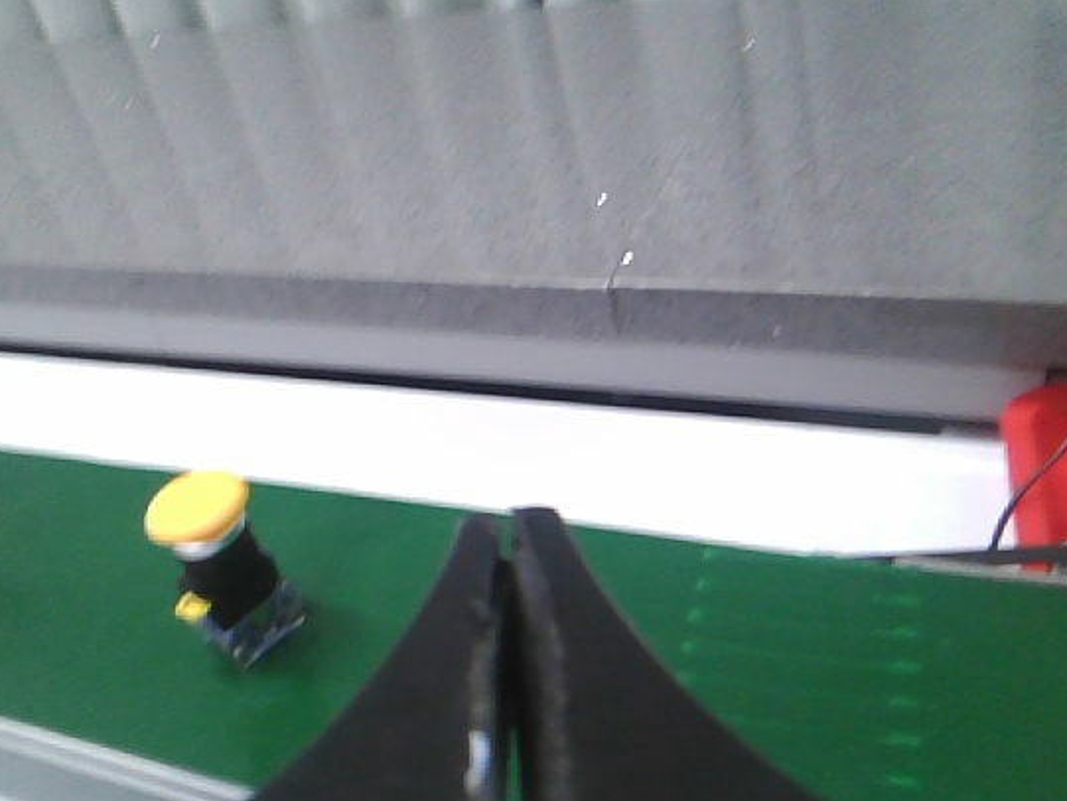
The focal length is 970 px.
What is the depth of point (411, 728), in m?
0.071
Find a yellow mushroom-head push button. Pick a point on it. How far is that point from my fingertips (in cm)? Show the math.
Where the fingertips would meet: pixel (526, 589), depth ≈ 11.7 cm
Yellow mushroom-head push button: pixel (237, 596), depth ≈ 36.5 cm
Forward = object depth - fingertip depth = 36.5 - 11.7 = 24.8 cm
Right of the fingertips ≈ -10.2 cm
Down from the fingertips ≈ 7.1 cm
Distance = √(forward² + right² + down²) = √(24.8² + (-10.2)² + 7.1²) = 27.7 cm
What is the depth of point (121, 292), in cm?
68.9
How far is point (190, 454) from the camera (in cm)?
63.2
